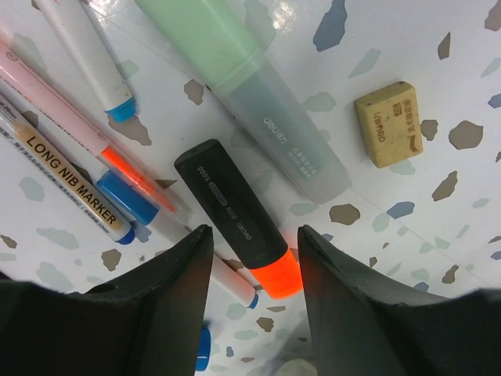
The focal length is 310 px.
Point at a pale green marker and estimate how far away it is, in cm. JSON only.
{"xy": [204, 29], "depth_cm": 10.2}
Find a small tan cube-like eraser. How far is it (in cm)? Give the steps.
Pixel: (388, 115)
Edge pixels: (383, 88), (401, 160)
Apparent span = sqrt((401 - 383)**2 + (160 - 88)**2) = 74 px
True span ~ 3.3 cm
Depth = focal length * true span / apparent span = 310 * 3.3 / 74 = 13.8 cm
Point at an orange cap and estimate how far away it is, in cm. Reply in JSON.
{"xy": [279, 278], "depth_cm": 17.6}
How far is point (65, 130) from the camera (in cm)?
12.7
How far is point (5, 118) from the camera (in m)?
0.121
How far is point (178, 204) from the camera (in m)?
0.162
